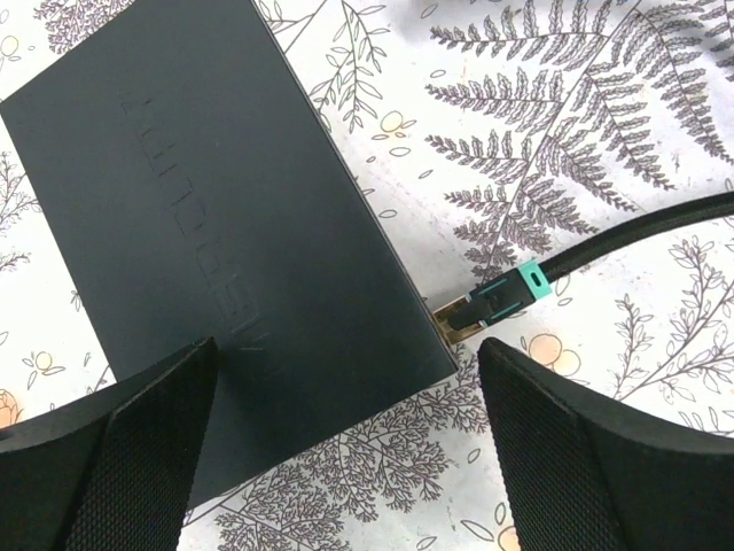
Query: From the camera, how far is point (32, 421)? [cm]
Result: I'd estimate 8.1 cm.
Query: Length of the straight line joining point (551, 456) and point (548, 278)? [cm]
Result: Roughly 6.6 cm in a straight line.
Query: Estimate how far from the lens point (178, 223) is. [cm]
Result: Depth: 15.6 cm.
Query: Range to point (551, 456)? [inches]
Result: It's about 3.8 in away.
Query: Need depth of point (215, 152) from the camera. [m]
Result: Close to 0.156 m.
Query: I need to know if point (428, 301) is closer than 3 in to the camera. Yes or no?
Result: no
